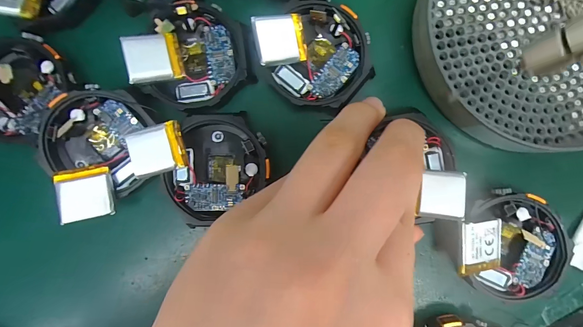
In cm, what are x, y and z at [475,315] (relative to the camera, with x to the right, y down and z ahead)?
(8.9, 7.4, 13.7)

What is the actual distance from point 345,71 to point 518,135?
8.4 cm

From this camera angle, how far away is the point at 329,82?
0.133m

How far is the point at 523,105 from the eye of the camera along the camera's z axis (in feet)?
0.427

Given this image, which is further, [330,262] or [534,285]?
[534,285]

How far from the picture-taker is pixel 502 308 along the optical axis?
0.137m

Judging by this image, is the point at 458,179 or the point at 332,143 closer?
the point at 332,143

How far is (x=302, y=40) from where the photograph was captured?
0.132 m

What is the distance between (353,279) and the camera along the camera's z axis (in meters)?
0.068

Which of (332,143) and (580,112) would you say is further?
(580,112)

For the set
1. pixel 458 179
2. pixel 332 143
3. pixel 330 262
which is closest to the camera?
pixel 330 262

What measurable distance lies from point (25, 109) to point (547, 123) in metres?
0.242

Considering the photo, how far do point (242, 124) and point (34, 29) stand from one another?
4.17 inches

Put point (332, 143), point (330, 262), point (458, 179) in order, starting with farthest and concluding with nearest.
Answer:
point (458, 179)
point (332, 143)
point (330, 262)

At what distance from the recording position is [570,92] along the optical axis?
0.424 ft

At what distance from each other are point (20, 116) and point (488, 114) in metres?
0.217

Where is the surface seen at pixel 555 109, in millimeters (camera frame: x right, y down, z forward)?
(121, -25, 130)

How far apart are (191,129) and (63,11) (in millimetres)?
80

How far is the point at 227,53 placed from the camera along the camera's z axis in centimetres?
13.5

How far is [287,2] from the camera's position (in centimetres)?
13.4

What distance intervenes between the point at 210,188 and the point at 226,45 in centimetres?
6.8

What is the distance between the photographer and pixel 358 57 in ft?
0.436

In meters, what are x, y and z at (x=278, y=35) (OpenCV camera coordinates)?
(-0.006, -0.057, 0.127)
